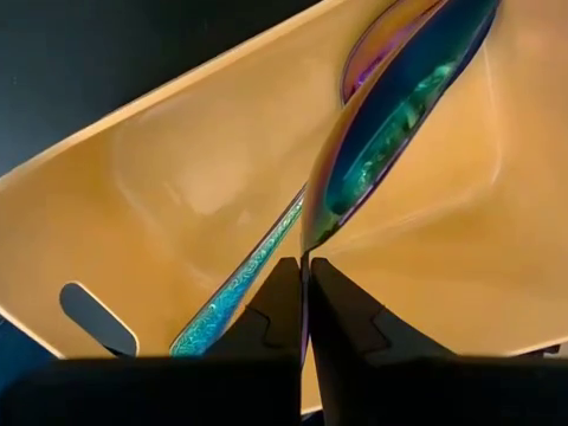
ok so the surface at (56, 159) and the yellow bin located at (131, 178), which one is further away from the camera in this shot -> The yellow bin located at (131, 178)
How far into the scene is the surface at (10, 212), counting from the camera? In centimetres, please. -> 11.7 cm
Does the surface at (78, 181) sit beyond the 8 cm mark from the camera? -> Yep
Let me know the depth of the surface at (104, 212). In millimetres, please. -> 173 mm
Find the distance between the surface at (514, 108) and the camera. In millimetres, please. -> 170 mm
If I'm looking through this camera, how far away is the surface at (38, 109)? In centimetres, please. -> 17.1 cm
